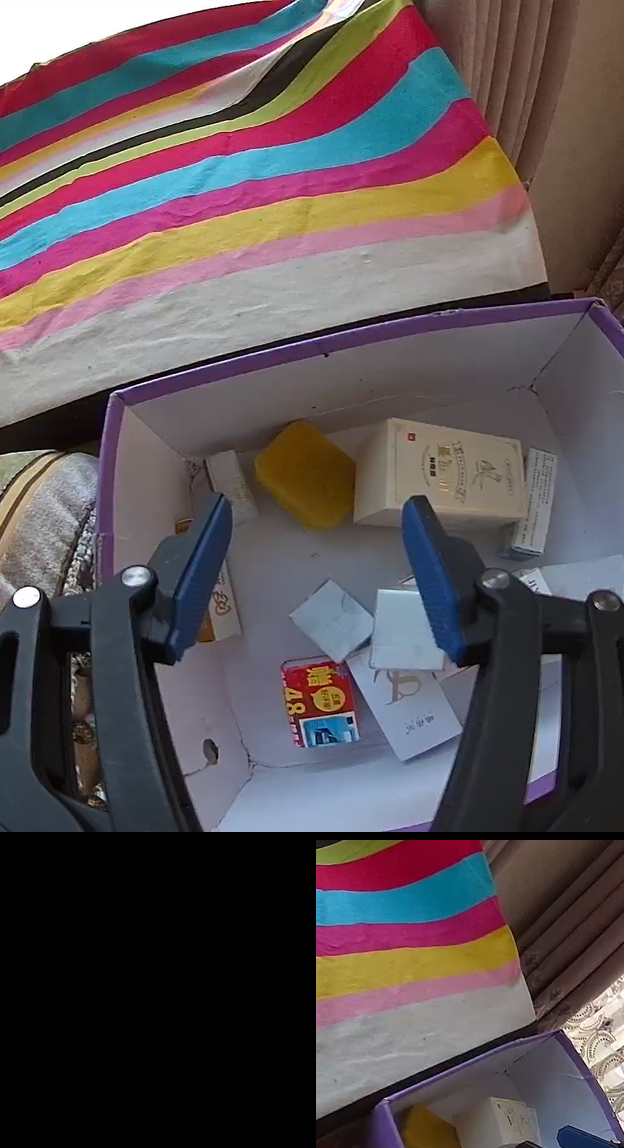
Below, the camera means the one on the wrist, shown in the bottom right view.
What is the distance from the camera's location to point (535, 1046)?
437 mm

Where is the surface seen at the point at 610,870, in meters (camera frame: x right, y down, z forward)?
(0.418, -0.376, 0.877)

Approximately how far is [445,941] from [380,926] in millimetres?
86

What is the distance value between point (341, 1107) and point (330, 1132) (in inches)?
0.72

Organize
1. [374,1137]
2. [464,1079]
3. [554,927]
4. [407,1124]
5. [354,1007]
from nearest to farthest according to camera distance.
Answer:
[374,1137], [354,1007], [407,1124], [464,1079], [554,927]

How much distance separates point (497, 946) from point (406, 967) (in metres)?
0.156

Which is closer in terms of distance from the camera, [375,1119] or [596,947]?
[375,1119]

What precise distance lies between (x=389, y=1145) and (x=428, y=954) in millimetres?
222

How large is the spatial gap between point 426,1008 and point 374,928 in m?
0.109

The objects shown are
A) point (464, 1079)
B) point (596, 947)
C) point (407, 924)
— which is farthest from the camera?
point (596, 947)

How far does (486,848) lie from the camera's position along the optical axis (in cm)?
52.1

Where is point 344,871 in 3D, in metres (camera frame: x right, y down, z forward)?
(-0.148, -0.167, 0.399)

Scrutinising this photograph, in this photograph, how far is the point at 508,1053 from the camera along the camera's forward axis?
0.369 meters

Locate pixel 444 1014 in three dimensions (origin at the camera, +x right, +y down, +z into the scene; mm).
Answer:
(-24, 19, 313)

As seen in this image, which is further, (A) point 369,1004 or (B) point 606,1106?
(B) point 606,1106

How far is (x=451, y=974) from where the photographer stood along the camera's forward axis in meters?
0.366

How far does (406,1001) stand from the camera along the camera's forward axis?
29.1 cm

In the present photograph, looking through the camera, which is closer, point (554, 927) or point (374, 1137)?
point (374, 1137)

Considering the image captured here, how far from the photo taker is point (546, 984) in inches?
41.21

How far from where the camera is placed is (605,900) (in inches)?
35.33

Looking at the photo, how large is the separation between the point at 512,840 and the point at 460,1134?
0.628m

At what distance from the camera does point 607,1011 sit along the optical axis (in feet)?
3.609

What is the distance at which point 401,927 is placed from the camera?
0.375 metres
